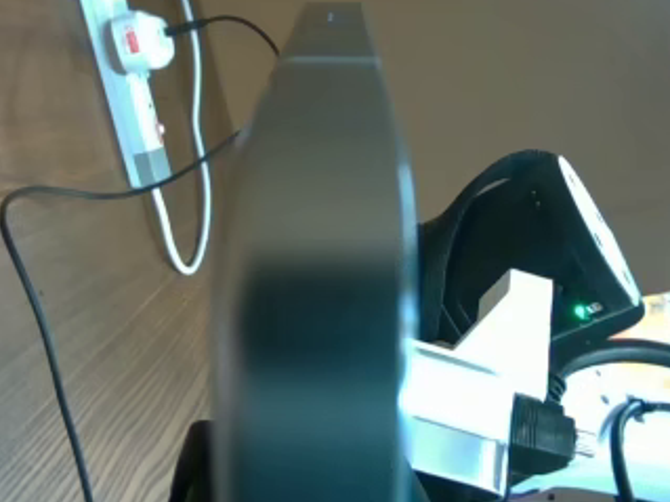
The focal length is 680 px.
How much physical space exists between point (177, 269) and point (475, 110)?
1.649 feet

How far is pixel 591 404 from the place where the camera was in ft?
1.056

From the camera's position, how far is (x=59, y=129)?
0.498 meters

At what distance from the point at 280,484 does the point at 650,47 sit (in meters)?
1.015

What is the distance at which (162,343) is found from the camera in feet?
1.993

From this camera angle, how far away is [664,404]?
345 mm

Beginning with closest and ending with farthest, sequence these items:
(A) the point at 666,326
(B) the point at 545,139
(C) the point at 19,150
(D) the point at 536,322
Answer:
(D) the point at 536,322 < (C) the point at 19,150 < (B) the point at 545,139 < (A) the point at 666,326

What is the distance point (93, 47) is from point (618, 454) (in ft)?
1.656

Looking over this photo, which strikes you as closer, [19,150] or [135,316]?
[19,150]

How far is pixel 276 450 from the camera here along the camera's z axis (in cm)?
5.2

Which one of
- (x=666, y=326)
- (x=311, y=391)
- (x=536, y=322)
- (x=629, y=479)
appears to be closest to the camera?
(x=311, y=391)

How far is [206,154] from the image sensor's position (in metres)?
0.843

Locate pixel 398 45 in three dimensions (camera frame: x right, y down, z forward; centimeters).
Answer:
(8.8, -28.7, 93.7)

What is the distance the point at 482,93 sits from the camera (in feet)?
3.111

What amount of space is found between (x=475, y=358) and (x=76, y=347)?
1.279ft

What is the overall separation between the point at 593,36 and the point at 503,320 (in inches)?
35.09

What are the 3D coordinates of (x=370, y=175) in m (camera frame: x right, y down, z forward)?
(0.003, -0.006, 0.057)

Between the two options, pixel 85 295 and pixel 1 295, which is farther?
pixel 85 295

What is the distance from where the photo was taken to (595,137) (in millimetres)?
959

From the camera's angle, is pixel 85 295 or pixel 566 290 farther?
pixel 85 295

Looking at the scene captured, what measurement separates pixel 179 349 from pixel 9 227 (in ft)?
0.847

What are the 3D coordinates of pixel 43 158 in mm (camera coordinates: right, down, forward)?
(-203, -64, 467)

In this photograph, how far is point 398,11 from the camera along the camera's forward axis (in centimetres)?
92.4
